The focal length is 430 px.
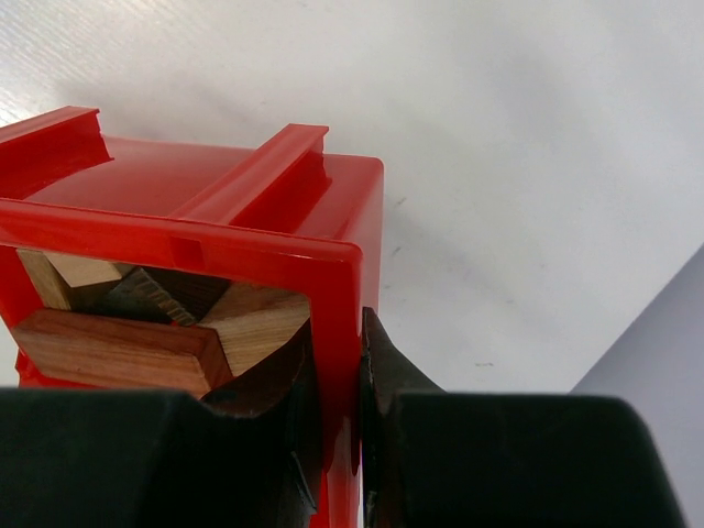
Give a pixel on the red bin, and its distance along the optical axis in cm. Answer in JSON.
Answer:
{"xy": [220, 187], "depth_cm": 11.9}

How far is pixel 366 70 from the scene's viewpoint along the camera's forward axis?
0.26m

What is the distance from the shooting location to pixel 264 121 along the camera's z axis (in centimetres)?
25.3

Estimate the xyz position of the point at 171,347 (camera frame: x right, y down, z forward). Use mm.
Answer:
(-69, 31, 158)

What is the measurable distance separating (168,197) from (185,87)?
5.48 inches

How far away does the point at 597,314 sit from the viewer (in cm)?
40.7

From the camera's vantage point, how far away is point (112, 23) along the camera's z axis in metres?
0.21

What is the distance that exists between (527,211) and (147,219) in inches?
11.81

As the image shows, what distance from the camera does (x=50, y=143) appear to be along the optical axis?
154mm

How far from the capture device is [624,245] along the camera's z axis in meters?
0.38

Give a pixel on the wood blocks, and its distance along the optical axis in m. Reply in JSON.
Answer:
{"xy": [110, 349], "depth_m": 0.163}

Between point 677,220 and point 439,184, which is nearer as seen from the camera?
point 439,184

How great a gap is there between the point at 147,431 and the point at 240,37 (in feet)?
0.81

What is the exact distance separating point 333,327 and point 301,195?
5.6 cm

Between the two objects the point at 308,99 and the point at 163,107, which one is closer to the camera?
the point at 163,107

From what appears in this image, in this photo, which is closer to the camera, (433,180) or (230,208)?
(230,208)

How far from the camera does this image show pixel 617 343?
0.47 metres

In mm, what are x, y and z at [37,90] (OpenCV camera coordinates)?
(-163, -87, 216)

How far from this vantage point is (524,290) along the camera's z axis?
367 mm
